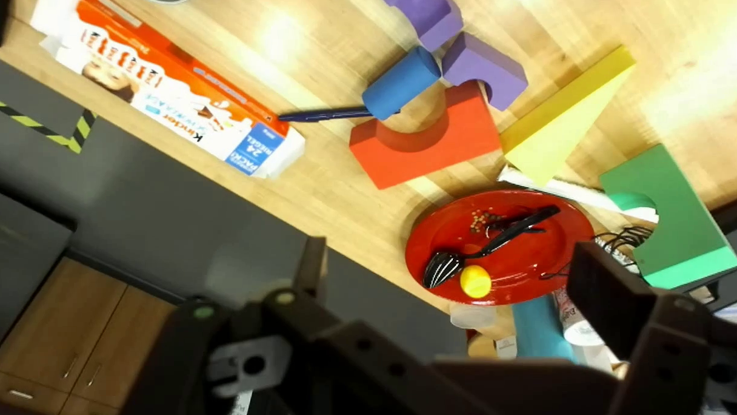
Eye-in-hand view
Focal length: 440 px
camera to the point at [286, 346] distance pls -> 4.2 inches from the camera.
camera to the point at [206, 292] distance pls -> 96.1 inches from the camera.
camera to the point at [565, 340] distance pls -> 25.3 inches from the camera.
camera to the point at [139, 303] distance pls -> 90.1 inches from the camera.
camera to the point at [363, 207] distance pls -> 24.1 inches from the camera.
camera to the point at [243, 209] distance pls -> 77.1 inches from the camera.
